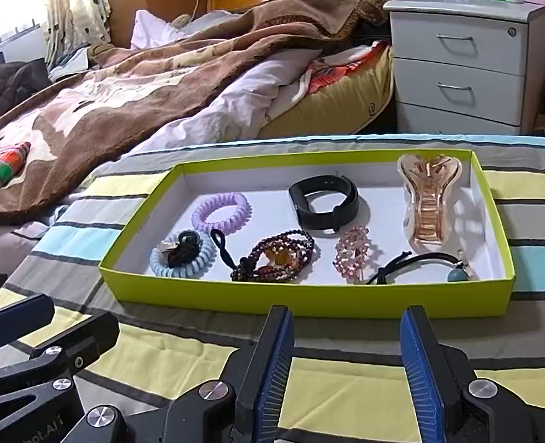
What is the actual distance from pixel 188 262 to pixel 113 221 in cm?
14.6

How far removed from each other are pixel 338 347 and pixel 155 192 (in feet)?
0.707

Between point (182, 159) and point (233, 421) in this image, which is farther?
point (182, 159)

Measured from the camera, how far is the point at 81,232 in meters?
0.378

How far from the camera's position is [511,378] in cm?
16.0

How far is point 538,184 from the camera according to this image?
0.277 metres

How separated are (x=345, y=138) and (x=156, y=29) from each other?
183.2cm

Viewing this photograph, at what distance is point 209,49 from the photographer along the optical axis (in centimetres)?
115.4

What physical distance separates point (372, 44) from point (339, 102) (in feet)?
0.929

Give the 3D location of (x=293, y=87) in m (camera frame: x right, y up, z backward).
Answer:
(0.045, 0.332, -0.909)

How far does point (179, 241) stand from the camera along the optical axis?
29.9 centimetres

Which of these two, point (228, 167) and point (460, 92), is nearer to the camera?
point (228, 167)

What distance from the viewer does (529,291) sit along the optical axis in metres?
0.198

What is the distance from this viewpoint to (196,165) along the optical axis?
367mm

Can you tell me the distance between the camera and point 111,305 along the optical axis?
276mm

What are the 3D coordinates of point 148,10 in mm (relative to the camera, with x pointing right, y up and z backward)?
(-761, 1175, -1869)

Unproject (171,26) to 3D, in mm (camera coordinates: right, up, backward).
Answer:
(-570, 1002, -1774)

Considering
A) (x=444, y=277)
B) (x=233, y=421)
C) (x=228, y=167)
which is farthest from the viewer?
(x=228, y=167)

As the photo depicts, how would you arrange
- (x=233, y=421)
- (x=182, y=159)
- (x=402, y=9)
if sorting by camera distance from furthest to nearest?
1. (x=402, y=9)
2. (x=182, y=159)
3. (x=233, y=421)

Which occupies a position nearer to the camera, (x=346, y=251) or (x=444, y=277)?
(x=444, y=277)

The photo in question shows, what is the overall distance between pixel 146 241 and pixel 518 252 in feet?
0.967

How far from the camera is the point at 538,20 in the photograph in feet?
2.352

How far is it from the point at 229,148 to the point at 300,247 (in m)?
0.218
